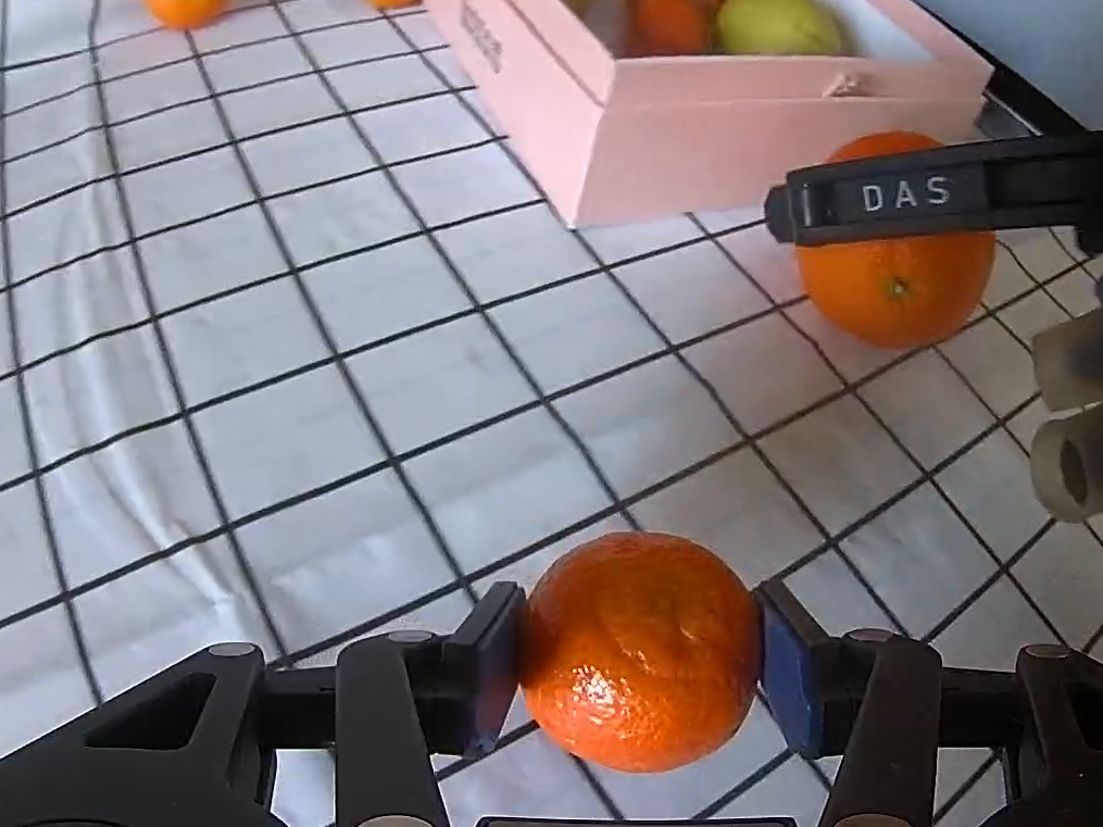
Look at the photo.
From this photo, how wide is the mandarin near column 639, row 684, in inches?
About 1.5 inches.
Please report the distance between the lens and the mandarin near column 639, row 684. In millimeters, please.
About 121 millimeters.
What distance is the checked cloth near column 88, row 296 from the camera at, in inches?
About 8.4 inches.
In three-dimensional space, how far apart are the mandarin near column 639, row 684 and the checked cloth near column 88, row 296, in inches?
About 8.3 inches.
